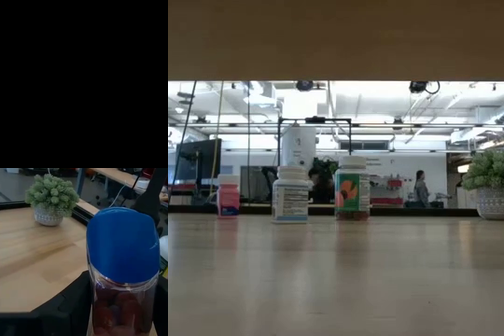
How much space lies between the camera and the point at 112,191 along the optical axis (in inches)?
133.05

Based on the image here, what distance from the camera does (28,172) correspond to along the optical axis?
13.379 ft

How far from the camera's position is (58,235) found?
1.748ft

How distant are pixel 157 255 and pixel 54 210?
1.500 feet

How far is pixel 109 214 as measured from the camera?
8.3cm

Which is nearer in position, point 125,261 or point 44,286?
point 125,261

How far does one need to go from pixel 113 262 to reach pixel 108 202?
377.9 centimetres

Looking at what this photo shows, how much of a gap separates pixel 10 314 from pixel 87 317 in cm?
5.8

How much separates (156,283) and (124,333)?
0.097 feet

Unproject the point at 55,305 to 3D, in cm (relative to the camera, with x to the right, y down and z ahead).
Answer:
(-1.0, 2.0, 6.5)

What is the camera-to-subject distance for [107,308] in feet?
0.27

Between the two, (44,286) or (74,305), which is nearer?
(74,305)

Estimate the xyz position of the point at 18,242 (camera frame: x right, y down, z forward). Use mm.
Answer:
(-167, -26, 463)

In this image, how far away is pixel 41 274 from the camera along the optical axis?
0.39 m

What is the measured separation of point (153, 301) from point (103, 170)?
248.9cm

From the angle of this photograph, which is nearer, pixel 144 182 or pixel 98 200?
pixel 144 182

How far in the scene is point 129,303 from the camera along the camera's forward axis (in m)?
0.08

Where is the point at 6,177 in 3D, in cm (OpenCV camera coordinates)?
(-152.0, -148.2, 354.8)

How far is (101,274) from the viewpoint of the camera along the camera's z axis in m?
0.08

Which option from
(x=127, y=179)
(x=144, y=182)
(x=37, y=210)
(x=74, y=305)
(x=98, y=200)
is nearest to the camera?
(x=74, y=305)

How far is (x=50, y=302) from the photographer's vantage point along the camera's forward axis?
0.223ft

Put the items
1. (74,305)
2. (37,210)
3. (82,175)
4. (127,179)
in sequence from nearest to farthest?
(74,305) < (37,210) < (127,179) < (82,175)

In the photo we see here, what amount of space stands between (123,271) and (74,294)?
0.02 m
